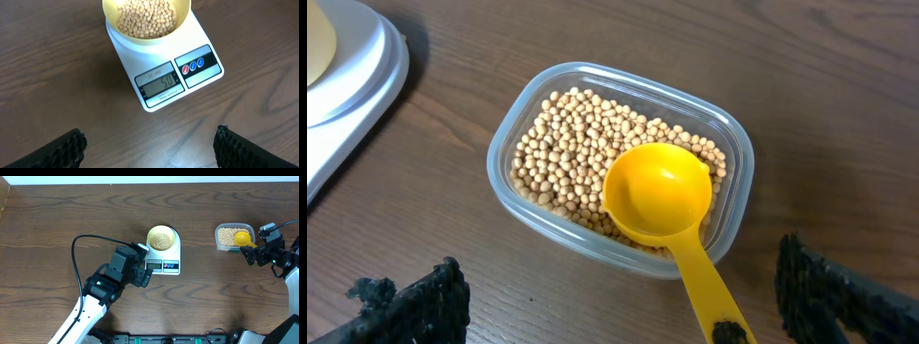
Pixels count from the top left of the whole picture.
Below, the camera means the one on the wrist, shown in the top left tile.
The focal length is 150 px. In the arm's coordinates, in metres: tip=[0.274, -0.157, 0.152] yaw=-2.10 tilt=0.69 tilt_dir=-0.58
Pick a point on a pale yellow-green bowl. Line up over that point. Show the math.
Pale yellow-green bowl: at (146, 21)
Going straight down, the gripper lands at: (146, 127)
Gap right in the image: about -0.003 m
Gap up in the image: about 0.159 m
Image right, in the arm's axes = (cos(yaw), sin(yaw)) = (cos(-2.10), sin(-2.10)) = (-0.505, -0.863)
Image up, in the arm's axes = (-sin(yaw), cos(yaw)) = (0.863, -0.505)
Move = gap right * image right + gap up * image up = -0.003 * (-0.505, -0.863) + 0.159 * (0.863, -0.505) = (0.139, -0.078) m
Target = tip + move = (0.274, -0.157) + (0.139, -0.078) = (0.413, -0.235) m
Length of the move = sqrt(0.139^2 + (-0.078)^2) = 0.159 m
Already lined up (within 0.02 m)? 0.159 >= 0.02, so no
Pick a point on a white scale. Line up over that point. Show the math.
White scale: at (187, 70)
Going straight down, the gripper lands at: (146, 127)
Gap right in the image: about 0.067 m
Gap up in the image: about 0.092 m
Image right, in the arm's axes = (cos(yaw), sin(yaw)) = (cos(-2.10), sin(-2.10)) = (-0.505, -0.863)
Image up, in the arm's axes = (-sin(yaw), cos(yaw)) = (0.863, -0.505)
Move = gap right * image right + gap up * image up = 0.067 * (-0.505, -0.863) + 0.092 * (0.863, -0.505) = (0.046, -0.104) m
Target = tip + move = (0.274, -0.157) + (0.046, -0.104) = (0.320, -0.261) m
Length of the move = sqrt(0.046^2 + (-0.104)^2) = 0.114 m
Already lined up (within 0.02 m)? 0.114 >= 0.02, so no
